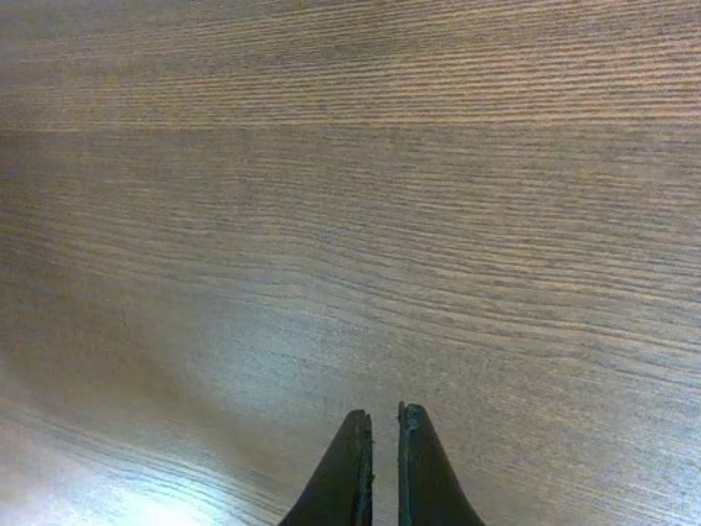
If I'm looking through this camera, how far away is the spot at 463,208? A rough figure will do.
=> 9 inches
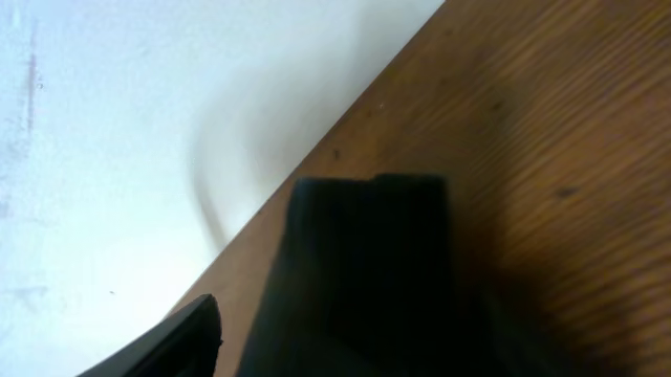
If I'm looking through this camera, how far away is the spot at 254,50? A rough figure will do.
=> 5 inches
